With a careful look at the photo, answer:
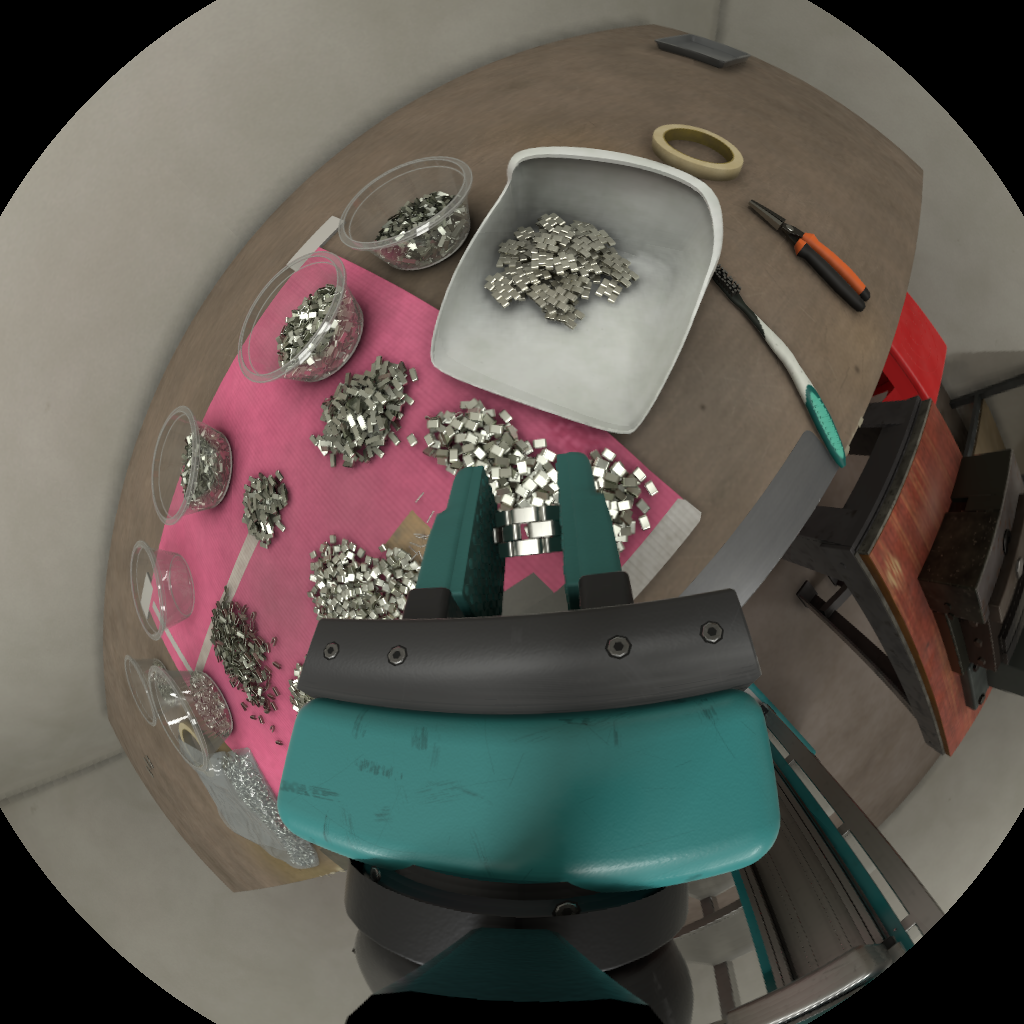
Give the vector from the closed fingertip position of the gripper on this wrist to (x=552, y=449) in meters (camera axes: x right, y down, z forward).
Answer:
(0.020, -0.036, 0.099)

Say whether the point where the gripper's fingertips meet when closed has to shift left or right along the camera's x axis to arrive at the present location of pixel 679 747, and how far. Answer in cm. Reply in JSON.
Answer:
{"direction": "right", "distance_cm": 1.9}

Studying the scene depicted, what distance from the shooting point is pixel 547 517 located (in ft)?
0.376

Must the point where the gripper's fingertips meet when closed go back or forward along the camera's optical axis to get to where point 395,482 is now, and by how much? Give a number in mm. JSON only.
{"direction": "forward", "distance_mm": 119}

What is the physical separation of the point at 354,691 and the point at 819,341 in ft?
1.187

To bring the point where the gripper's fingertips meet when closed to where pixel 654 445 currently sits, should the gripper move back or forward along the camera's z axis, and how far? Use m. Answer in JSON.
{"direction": "forward", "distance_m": 0.090}

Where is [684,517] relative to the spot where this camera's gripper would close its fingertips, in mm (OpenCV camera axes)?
(105, 8, 82)

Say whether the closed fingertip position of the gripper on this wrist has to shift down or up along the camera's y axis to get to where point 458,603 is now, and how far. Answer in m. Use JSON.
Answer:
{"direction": "down", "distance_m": 0.027}

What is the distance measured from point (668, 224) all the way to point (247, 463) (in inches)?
16.43

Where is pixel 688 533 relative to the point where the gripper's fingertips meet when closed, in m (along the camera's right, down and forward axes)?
(0.108, 0.018, 0.081)

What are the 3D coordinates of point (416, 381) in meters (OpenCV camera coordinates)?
(-0.071, -0.097, 0.248)

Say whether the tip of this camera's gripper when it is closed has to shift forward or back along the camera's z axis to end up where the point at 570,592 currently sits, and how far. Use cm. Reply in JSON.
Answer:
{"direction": "back", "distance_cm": 5.0}

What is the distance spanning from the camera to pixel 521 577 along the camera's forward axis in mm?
232

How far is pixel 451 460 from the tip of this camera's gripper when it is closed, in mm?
114

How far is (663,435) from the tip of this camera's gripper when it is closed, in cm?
13.8

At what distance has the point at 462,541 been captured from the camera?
0.096 meters

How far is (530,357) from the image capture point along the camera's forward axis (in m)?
0.233

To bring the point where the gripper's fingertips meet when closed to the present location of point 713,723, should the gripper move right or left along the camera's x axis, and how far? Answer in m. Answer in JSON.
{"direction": "right", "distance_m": 0.026}

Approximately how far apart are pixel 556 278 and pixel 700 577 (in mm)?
235

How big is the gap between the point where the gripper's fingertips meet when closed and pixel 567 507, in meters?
0.036
